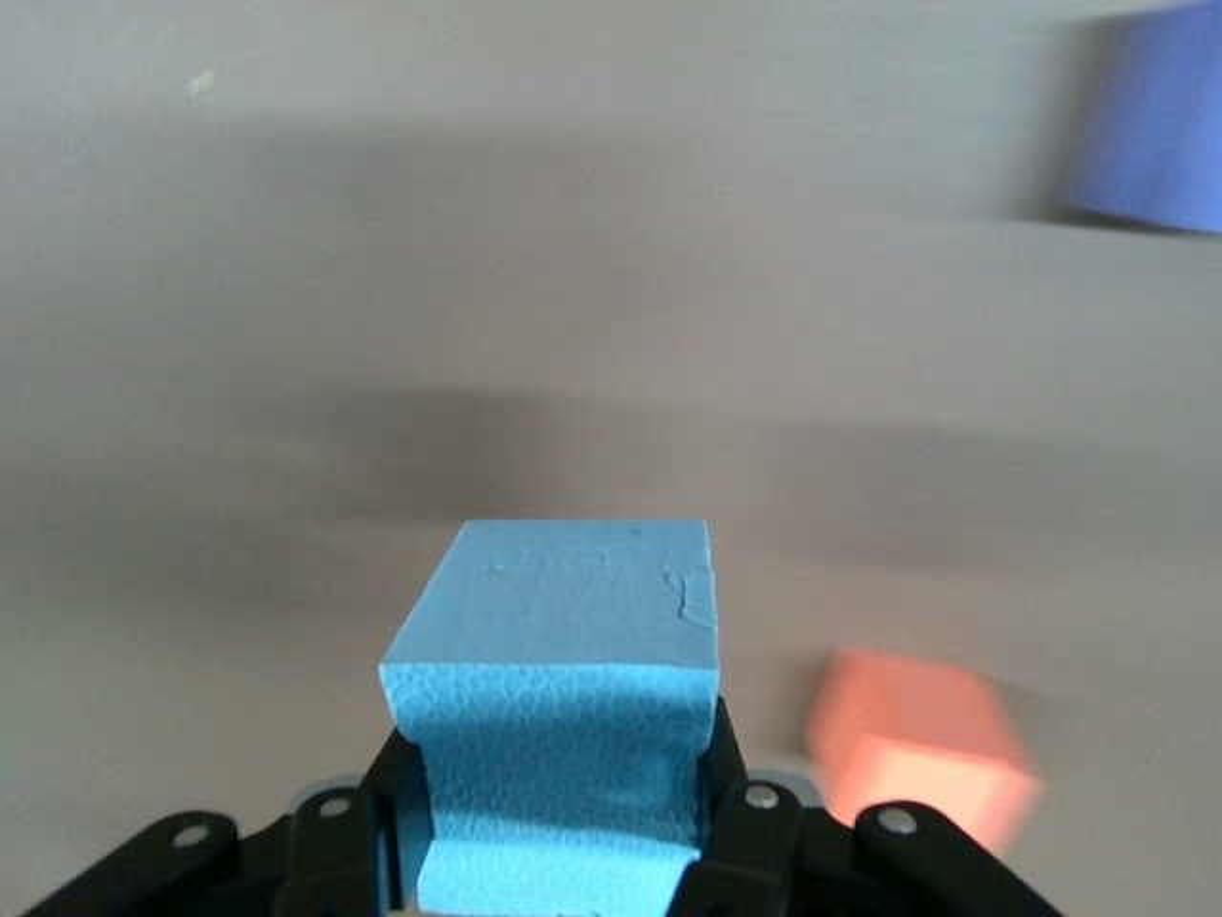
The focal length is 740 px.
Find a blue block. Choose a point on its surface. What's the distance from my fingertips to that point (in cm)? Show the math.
Where the fingertips would meet: pixel (567, 730), depth ≈ 16.4 cm
Blue block: pixel (548, 669), depth ≈ 12.8 cm
Ahead = object depth − fingertip depth = 12.8 − 16.4 = -3.6 cm
Right of the fingertips ≈ -0.1 cm
Down from the fingertips ≈ -2.4 cm
Straight-line distance = √(ahead² + right² + down²) = √((-3.6)² + (-0.1)² + (-2.4)²) = 4.3 cm
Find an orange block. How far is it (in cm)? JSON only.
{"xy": [919, 730], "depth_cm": 31.3}
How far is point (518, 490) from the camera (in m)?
0.332
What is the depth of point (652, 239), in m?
0.278
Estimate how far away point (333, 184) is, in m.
0.280
